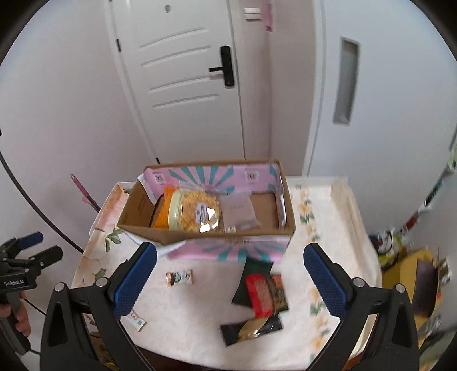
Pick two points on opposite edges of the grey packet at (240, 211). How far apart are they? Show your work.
Actual span ≈ 6.8 cm
Edges: (221, 215), (254, 209)
Span in the image = sqrt((254 - 221)^2 + (215 - 209)^2) = 34 px
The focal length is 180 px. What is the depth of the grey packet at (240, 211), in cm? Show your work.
Depth = focal length * actual span / span in the image = 180 * 6.8 / 34 = 36.0 cm
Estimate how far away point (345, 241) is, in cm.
31.0
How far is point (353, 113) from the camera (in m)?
0.284
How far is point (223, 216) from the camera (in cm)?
36.0
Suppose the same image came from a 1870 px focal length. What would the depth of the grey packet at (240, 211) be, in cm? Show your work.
Depth = focal length * actual span / span in the image = 1870 * 6.8 / 34 = 374.0 cm
